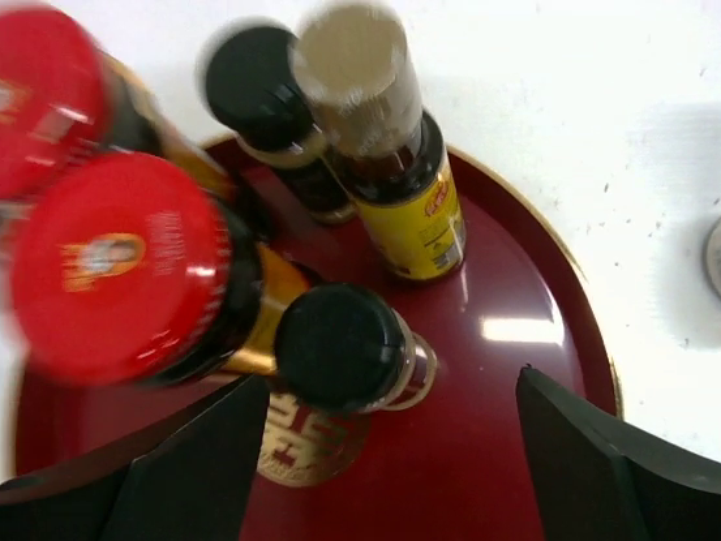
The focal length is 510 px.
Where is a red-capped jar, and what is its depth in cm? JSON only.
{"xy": [140, 279], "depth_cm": 13.9}
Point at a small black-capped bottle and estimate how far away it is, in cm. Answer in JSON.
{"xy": [348, 357], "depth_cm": 15.7}
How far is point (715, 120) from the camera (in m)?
0.26
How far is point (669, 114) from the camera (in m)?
0.26
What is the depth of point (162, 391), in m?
0.28
